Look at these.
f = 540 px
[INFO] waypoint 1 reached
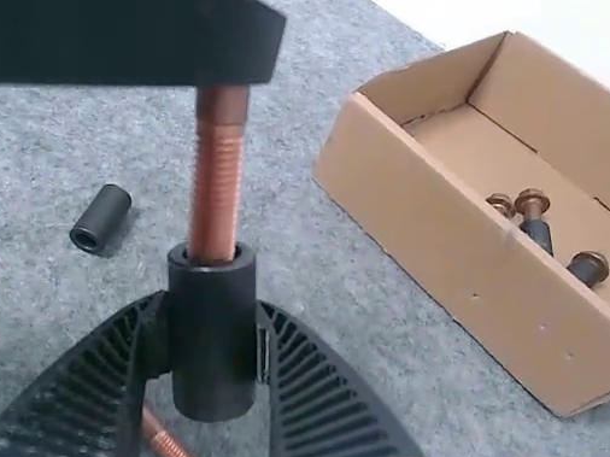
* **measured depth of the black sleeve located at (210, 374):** 0.122 m
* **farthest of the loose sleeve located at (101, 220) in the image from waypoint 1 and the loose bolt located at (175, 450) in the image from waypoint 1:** the loose sleeve
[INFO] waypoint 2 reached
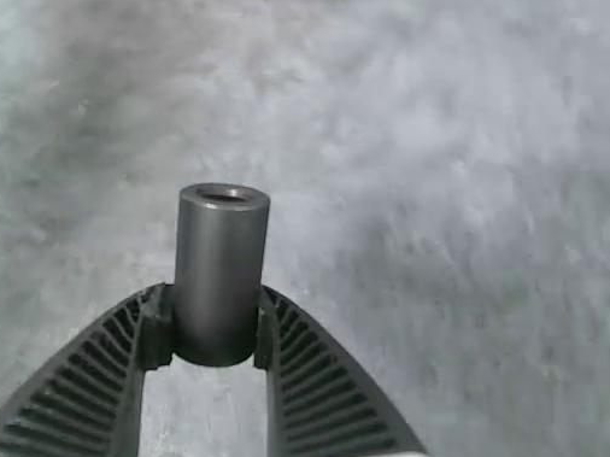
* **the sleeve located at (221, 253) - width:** 0.019 m
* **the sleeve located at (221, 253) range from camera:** 0.116 m
